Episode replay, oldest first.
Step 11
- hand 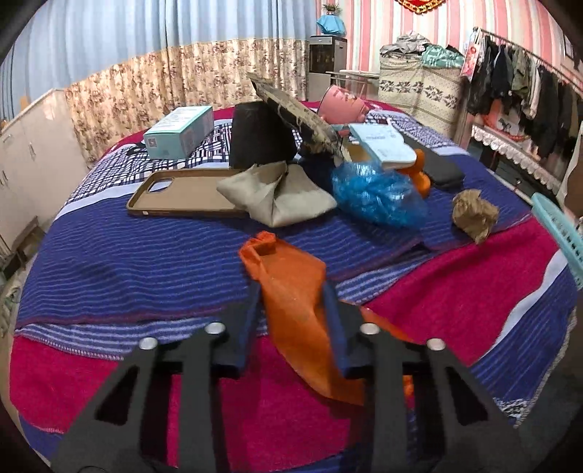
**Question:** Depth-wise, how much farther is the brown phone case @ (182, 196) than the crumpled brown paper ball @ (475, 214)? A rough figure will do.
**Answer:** 64 millimetres.

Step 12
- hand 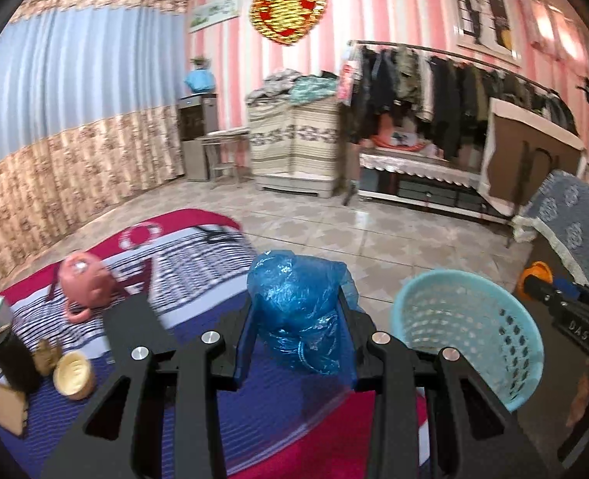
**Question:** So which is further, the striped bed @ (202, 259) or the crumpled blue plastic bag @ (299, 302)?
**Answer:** The striped bed.

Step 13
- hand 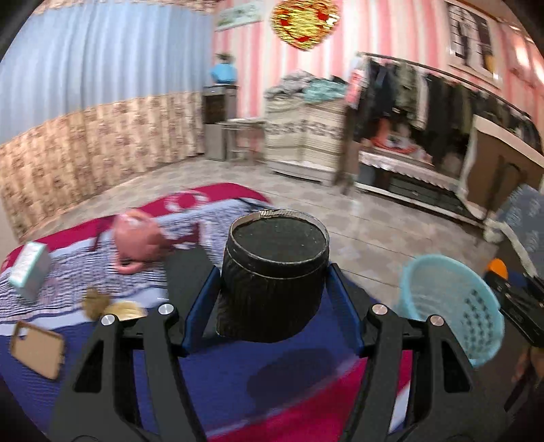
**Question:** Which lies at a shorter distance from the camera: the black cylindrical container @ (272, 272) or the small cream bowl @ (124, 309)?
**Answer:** The black cylindrical container.

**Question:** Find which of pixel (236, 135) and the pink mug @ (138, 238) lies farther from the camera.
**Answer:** Pixel (236, 135).

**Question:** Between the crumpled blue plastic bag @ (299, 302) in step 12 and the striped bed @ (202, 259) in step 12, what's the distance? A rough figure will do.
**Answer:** 274 millimetres.

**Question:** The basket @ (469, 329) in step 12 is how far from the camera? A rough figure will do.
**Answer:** 322 millimetres.

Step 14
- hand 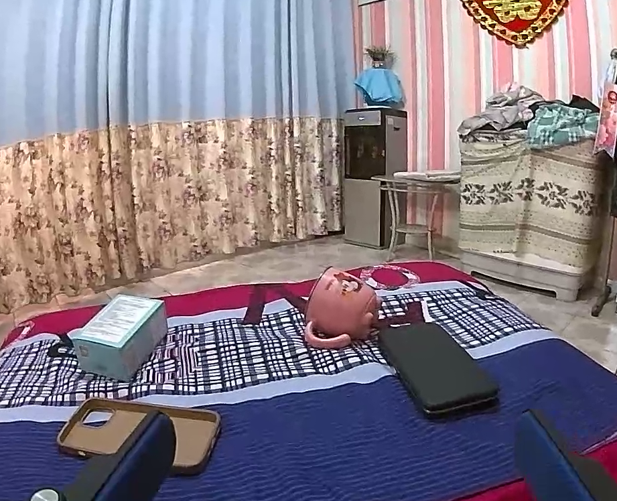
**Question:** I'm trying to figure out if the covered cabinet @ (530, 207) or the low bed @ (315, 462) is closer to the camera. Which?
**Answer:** The low bed.

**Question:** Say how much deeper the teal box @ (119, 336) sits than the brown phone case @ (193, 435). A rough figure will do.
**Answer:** 91 millimetres.

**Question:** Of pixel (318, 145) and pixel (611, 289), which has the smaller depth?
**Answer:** Pixel (611, 289).

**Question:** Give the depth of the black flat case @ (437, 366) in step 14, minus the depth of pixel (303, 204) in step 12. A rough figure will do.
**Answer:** -1487 millimetres.

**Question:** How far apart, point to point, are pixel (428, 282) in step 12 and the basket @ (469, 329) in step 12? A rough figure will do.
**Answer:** 146 millimetres.

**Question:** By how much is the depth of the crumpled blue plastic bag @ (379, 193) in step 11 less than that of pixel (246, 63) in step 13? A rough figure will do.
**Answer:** 2045 millimetres.

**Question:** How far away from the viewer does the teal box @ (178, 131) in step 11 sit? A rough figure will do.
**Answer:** 254 millimetres.

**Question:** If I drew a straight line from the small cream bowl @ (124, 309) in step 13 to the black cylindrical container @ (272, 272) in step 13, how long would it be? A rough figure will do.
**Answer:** 227 millimetres.

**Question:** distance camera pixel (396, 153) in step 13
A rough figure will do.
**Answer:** 1791 millimetres.

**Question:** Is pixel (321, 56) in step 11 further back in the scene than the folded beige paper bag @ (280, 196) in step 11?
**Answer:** Yes.

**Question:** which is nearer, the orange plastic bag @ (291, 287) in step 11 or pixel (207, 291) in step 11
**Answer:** The orange plastic bag @ (291, 287) in step 11.

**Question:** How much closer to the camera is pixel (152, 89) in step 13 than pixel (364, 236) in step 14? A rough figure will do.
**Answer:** 1205 millimetres.

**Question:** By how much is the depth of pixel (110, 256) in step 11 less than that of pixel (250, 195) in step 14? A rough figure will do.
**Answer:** 2707 millimetres.

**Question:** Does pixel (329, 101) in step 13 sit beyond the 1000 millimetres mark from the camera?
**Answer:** Yes.

